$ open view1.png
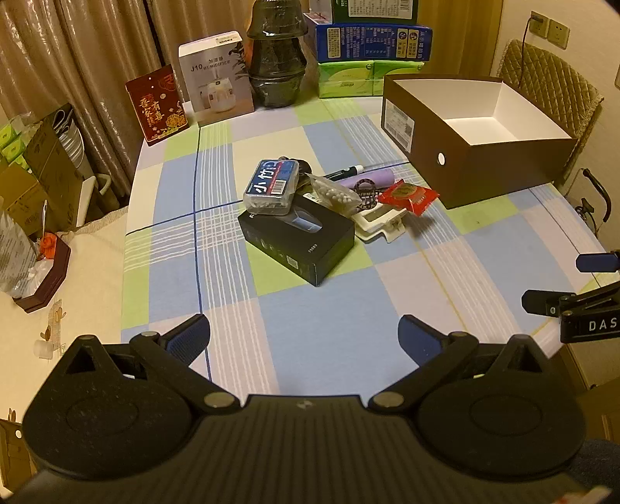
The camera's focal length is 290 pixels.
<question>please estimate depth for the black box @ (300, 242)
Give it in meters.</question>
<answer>0.326</answer>
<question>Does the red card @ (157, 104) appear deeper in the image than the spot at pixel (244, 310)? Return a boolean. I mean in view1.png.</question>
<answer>True</answer>
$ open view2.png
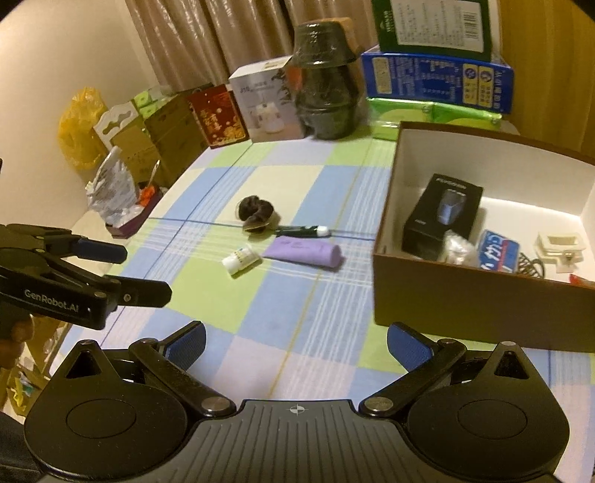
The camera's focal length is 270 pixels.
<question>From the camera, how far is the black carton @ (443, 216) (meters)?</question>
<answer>0.301</answer>
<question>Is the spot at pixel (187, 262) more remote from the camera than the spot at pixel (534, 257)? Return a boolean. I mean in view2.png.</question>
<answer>True</answer>
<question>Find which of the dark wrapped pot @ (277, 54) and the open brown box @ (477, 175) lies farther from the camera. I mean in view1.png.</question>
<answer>dark wrapped pot</answer>
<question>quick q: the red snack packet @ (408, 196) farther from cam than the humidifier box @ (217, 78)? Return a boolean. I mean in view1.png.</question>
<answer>False</answer>
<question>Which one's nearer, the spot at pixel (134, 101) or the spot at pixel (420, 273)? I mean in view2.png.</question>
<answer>spot at pixel (420, 273)</answer>
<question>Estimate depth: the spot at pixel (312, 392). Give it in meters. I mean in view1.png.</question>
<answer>0.267</answer>
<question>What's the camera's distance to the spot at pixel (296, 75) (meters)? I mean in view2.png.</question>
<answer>0.495</answer>
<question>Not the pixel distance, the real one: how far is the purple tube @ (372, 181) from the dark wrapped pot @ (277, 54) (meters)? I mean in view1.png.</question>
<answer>0.367</answer>
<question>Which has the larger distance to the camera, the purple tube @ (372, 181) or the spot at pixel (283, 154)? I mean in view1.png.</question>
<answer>spot at pixel (283, 154)</answer>
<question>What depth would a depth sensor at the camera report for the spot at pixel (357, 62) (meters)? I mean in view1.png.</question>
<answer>0.551</answer>
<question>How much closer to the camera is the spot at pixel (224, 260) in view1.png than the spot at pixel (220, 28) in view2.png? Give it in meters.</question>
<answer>0.762</answer>
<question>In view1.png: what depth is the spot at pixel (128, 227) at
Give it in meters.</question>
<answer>0.423</answer>
